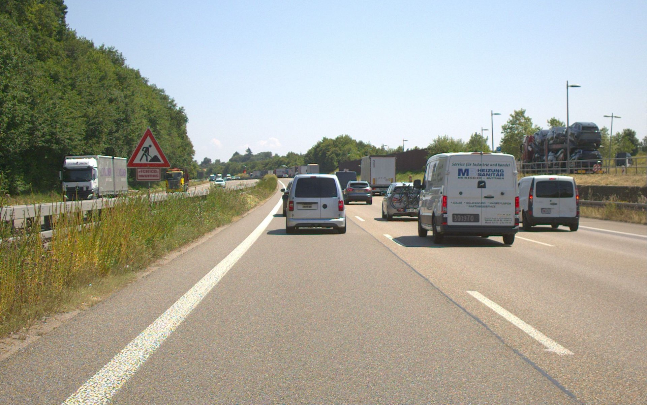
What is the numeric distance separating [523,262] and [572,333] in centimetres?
1056

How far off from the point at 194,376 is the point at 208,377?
22cm

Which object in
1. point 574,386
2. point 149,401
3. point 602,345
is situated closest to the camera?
point 149,401

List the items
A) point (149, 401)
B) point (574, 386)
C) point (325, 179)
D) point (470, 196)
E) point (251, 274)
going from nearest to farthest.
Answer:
point (149, 401)
point (574, 386)
point (251, 274)
point (470, 196)
point (325, 179)

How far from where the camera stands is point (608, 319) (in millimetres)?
13253

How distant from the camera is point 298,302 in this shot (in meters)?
14.8

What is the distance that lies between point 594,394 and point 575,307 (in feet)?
20.2

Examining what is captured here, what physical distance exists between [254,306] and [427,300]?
7.90 ft

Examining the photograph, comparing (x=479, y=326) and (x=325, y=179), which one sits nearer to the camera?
(x=479, y=326)

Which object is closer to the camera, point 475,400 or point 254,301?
point 475,400

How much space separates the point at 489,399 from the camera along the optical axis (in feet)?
27.4

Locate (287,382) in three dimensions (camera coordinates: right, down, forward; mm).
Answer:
(-261, 1424, 9024)

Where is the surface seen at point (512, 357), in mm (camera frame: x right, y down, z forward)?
(1720, 1417, 10390)

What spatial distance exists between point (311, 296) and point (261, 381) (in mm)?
6600

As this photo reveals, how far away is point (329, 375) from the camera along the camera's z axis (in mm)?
9324

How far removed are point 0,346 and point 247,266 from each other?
10.3 meters

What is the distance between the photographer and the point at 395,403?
8.11 meters

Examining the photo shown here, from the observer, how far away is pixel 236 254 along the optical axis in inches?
955

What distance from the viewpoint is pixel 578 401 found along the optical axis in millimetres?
8300

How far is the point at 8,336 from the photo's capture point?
11209 mm

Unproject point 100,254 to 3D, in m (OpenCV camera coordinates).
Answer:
(-3.47, 0.88, 18.16)

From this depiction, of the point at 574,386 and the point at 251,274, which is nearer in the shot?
the point at 574,386

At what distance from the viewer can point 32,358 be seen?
10.0m
